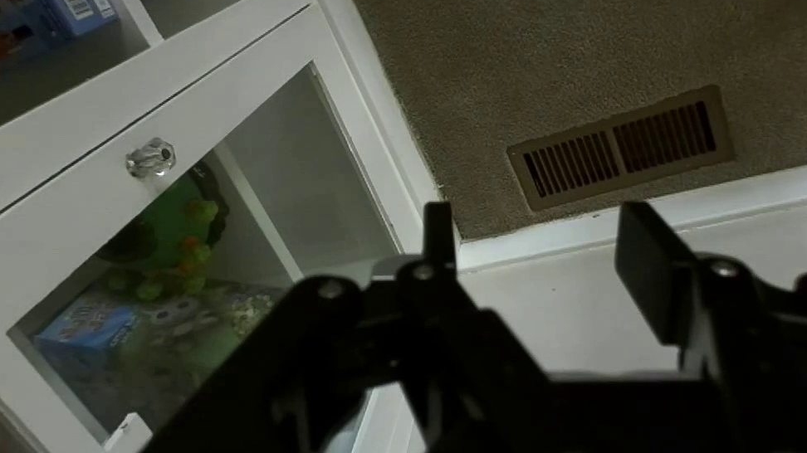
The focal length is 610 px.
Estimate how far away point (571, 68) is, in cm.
92.6
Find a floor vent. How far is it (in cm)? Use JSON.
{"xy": [666, 138], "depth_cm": 95.0}
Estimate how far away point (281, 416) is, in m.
0.090
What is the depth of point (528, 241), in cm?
104.6
